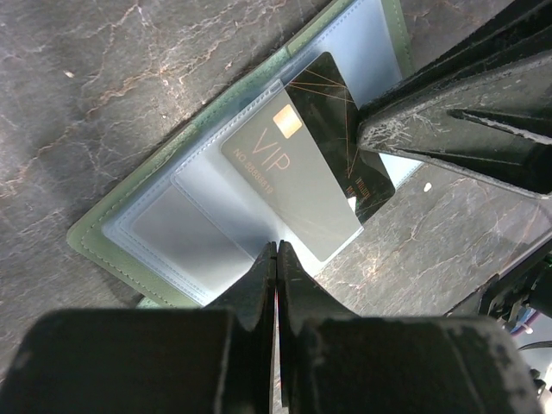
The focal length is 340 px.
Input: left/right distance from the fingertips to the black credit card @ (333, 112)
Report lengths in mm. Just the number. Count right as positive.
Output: 24
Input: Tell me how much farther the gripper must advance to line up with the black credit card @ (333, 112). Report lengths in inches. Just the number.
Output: 1.5
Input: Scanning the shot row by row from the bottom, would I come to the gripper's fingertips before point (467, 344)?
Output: no
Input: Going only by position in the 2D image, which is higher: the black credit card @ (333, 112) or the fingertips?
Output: the black credit card @ (333, 112)
